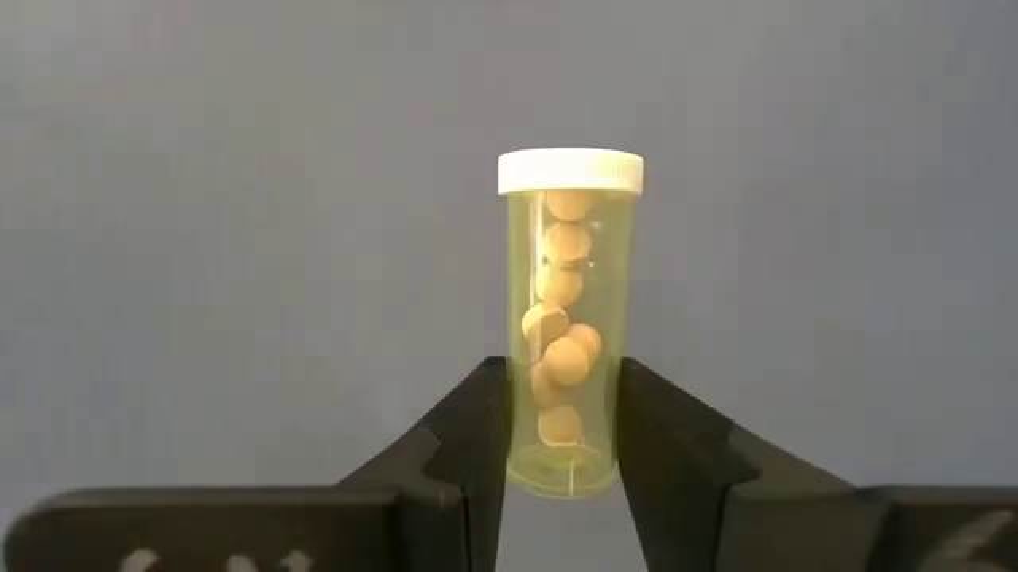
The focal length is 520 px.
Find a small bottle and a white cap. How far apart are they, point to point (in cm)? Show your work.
Small bottle: at (570, 189), depth ~ 8.5 cm
White cap: at (535, 169), depth ~ 8.5 cm
Gap in the image plane ~ 0.7 cm
Depth gap = 8.5 - 8.5 = 0.0 cm
Distance = sqrt(gap in the image plane**2 + depth gap**2) = sqrt(0.7**2 + 0.0**2) = 0.7 cm
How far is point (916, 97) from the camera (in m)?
0.143
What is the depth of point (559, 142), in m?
0.157
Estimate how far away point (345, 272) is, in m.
0.165
